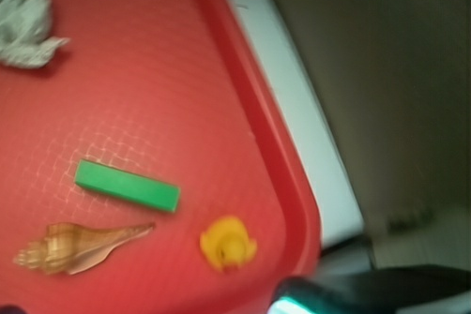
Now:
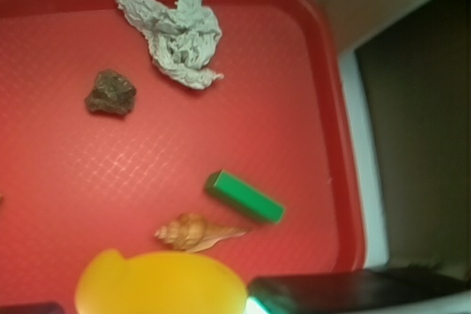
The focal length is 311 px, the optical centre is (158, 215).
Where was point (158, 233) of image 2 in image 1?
[16, 259]
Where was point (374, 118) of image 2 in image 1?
[296, 43]
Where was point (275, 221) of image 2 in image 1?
[171, 210]
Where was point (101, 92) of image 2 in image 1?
out of view
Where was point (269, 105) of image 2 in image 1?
[145, 62]
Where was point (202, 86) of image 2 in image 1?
[42, 60]
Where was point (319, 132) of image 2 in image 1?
[221, 79]
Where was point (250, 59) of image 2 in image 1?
[107, 13]
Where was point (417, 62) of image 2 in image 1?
out of view
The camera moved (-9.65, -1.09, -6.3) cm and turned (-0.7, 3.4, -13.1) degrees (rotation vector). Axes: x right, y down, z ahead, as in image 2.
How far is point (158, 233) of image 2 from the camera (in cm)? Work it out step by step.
Match in image 1: (16, 259)
Lens distortion: small
Without the rotation = (16, 259) rotated by (0.7, -3.4, 13.1) degrees = (-13, 220)
Shift in x = -13 - 158 = -171 px
Pixels from centre = -13 - 158 = -171 px
Depth = (focal length × move right - pixels from centre × move ahead) / shift = (311 × (-9.65) - (-171) × (-6.3)) / (-171) = (-3001.15 - 1077.3) / (-171) = -4078.45 / (-171) = 23.9 cm
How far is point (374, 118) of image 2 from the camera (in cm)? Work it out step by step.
Match in image 1: (296, 43)
Lens distortion: too large to triangulate
Estimated depth ≈ 28.9 cm
